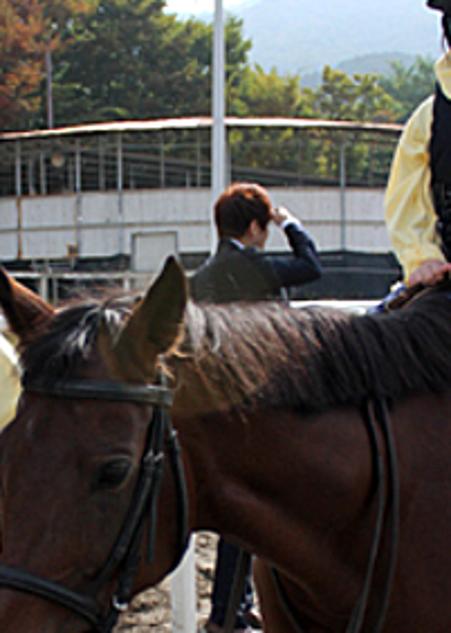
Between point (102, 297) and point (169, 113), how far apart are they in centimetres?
6361

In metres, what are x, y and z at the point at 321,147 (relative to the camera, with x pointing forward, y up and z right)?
(43.06, 6.01, 3.43)

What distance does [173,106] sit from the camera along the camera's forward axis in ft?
213

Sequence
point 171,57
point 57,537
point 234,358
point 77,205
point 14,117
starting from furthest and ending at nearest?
point 171,57
point 14,117
point 77,205
point 234,358
point 57,537

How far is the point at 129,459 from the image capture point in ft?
6.59

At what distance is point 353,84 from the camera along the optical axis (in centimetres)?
8041

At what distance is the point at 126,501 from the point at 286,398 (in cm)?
51

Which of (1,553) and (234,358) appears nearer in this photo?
(1,553)

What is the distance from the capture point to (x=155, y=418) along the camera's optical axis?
209 centimetres

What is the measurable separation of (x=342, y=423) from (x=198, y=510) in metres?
0.41

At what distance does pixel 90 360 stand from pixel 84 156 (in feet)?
124

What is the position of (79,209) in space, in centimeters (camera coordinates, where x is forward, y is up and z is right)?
(3495, 318, -442)

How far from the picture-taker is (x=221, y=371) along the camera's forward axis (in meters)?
2.27

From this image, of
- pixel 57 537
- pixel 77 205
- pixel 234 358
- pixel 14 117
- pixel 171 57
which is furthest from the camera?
pixel 171 57

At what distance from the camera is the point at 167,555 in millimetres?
2094

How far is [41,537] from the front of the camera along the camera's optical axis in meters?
1.93

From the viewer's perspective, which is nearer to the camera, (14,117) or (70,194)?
(70,194)

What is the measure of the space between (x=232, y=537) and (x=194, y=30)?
6736 cm

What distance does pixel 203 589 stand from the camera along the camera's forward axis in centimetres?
666

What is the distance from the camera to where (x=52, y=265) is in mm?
35165

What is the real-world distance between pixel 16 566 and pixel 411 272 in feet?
5.79

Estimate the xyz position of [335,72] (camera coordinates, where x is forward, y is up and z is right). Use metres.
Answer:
(78.84, 15.70, 7.06)

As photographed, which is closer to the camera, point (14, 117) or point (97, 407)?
point (97, 407)
